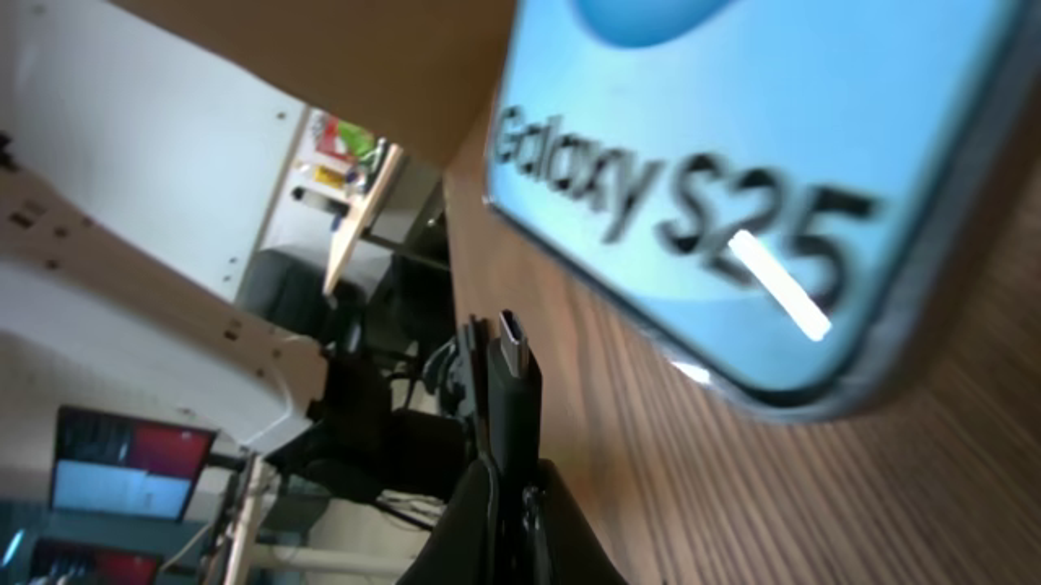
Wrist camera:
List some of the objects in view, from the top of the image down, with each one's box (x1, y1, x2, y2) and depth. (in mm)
1. Samsung Galaxy smartphone: [486, 0, 1041, 421]; 35 mm
2. wooden desk: [446, 119, 1041, 585]; 174 mm
3. wooden desk: [322, 145, 403, 296]; 2267 mm
4. black office chair: [369, 229, 455, 408]; 2473 mm
5. black office chair: [236, 249, 366, 353]; 2620 mm
6. computer monitor: [50, 406, 216, 520]; 1396 mm

